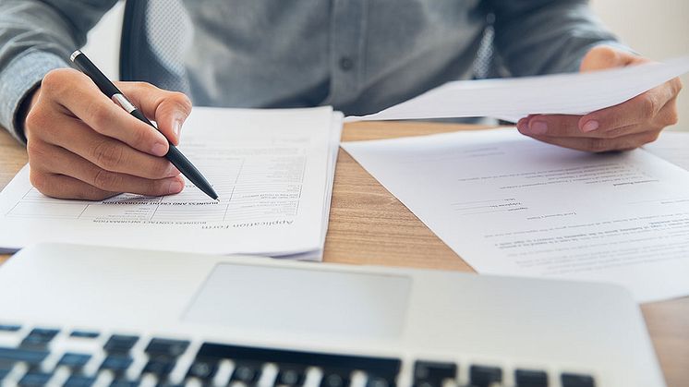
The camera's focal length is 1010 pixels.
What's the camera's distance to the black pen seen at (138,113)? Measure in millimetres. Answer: I'd estimate 630 mm.
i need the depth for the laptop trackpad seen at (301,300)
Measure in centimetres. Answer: 49.7 cm.
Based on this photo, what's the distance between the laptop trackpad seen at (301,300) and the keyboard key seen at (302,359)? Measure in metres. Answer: Approximately 0.049 m.
